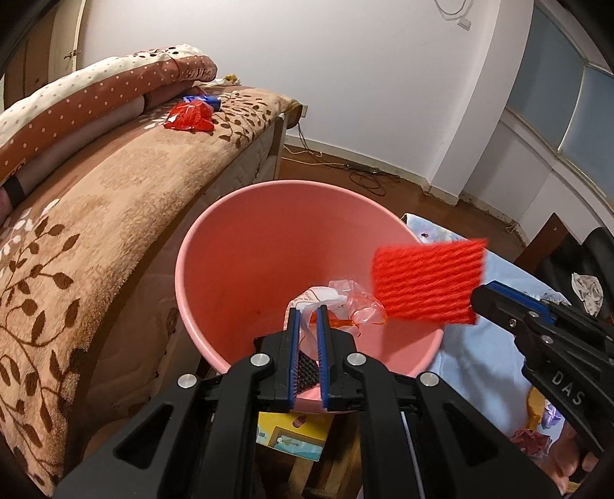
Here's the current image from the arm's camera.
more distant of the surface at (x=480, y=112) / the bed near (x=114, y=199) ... surface at (x=480, y=112)
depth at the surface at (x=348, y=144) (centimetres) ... 155.0
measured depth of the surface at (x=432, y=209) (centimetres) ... 145.8
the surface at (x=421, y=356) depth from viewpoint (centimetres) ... 14.3
